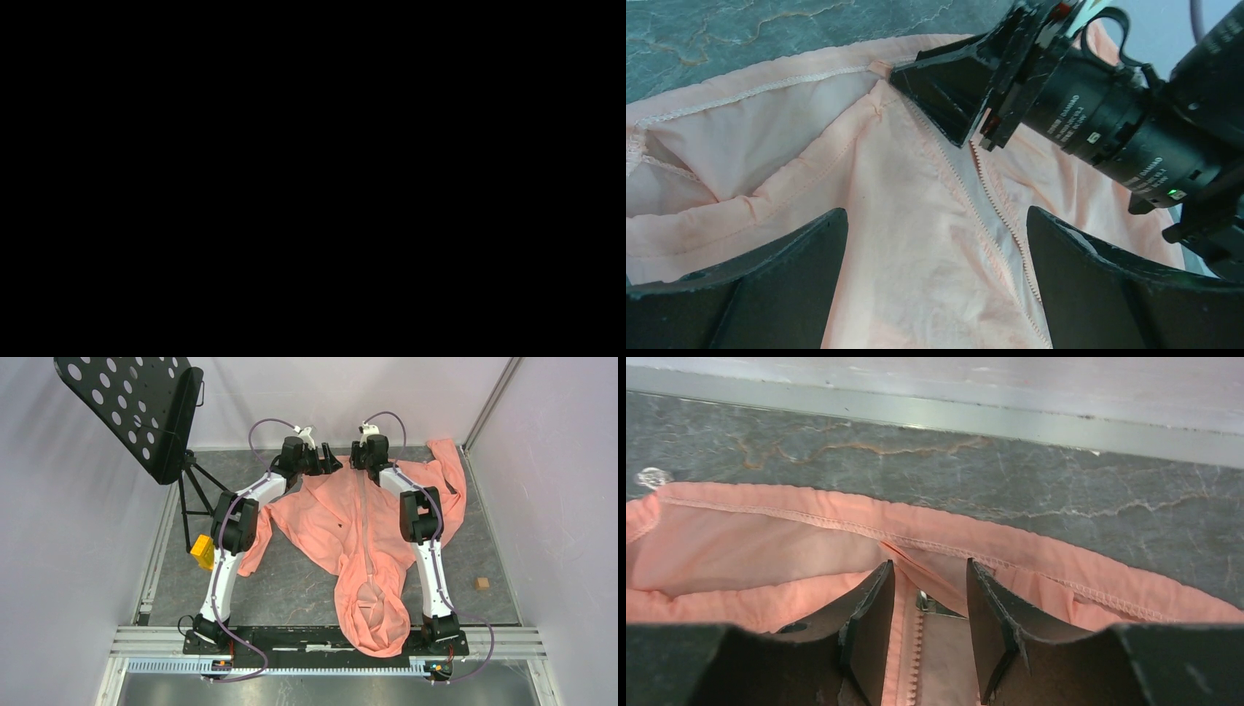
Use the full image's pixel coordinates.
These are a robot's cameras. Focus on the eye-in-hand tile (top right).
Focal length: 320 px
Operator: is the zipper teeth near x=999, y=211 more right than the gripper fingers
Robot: yep
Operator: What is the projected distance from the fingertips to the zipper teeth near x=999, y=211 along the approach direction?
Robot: 8.1 cm
